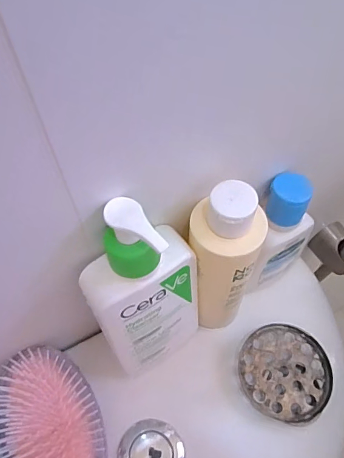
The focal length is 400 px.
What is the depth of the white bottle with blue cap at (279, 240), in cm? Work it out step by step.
Opposite edges: (284, 172), (260, 287)
Physical size ≈ 9.3 cm
Apparent size = √((284 − 260)² + (287 − 172)²) = 117 px
Distance = focal length × physical size ÷ apparent size = 400 × 9.3 ÷ 117 = 31.8 cm
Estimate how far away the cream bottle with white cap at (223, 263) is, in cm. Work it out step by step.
Opposite edges: (227, 180), (227, 325)
Physical size ≈ 10.2 cm
Apparent size = 325 − 180 = 145 px
Distance = focal length × physical size ÷ apparent size = 400 × 10.2 ÷ 145 = 28.1 cm
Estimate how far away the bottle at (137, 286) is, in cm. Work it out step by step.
Opposite edges: (130, 198), (130, 375)
Physical size ≈ 11.9 cm
Apparent size = 375 − 198 = 177 px
Distance = focal length × physical size ÷ apparent size = 400 × 11.9 ÷ 177 = 26.9 cm
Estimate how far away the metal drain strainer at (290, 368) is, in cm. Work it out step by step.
Opposite edges: (286, 324), (286, 423)
Physical size ≈ 7.8 cm
Apparent size = 423 − 324 = 99 px
Distance = focal length × physical size ÷ apparent size = 400 × 7.8 ÷ 99 = 31.5 cm
